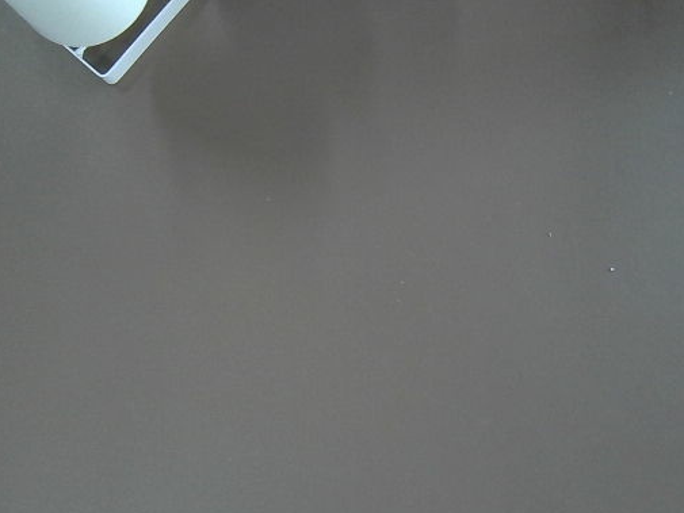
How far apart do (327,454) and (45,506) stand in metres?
0.18

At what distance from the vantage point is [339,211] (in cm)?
39.8

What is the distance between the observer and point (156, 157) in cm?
40.8

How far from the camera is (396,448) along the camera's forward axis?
0.38 metres

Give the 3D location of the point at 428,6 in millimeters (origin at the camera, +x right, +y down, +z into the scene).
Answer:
(56, -161, 405)

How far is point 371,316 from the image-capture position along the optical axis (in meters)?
0.39

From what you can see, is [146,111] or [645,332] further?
[146,111]

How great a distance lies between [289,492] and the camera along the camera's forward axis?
385 mm

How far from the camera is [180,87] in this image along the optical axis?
0.41 meters

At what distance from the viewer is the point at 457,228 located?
393mm

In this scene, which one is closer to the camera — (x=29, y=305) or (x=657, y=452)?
(x=657, y=452)

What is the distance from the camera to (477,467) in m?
0.38

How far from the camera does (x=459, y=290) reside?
0.39 m

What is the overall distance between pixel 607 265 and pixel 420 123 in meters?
0.14

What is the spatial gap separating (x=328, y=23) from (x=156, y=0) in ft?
0.38

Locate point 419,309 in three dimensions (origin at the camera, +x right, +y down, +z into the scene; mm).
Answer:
(48, 33, 390)

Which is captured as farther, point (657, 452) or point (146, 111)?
point (146, 111)

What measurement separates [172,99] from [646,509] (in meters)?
0.39

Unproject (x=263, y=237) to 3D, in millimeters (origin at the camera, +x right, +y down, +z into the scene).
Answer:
(-50, -12, 400)

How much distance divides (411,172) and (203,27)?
0.17 meters

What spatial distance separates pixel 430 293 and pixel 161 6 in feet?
0.84
